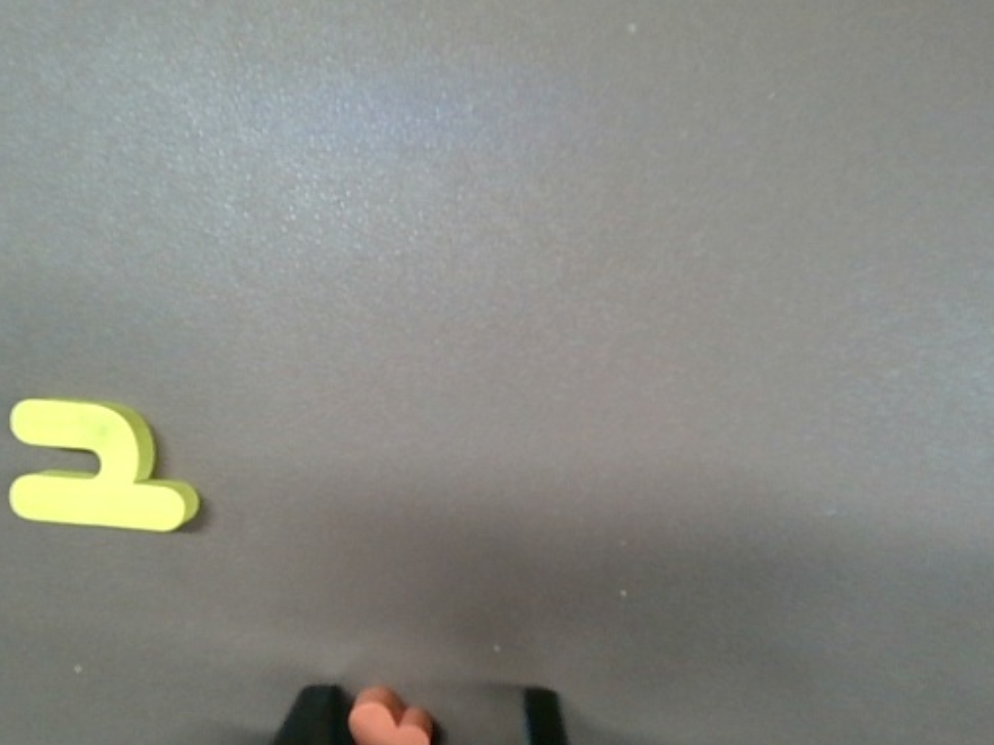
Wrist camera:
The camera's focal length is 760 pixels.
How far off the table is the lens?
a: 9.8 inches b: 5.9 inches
b: 5.9 inches
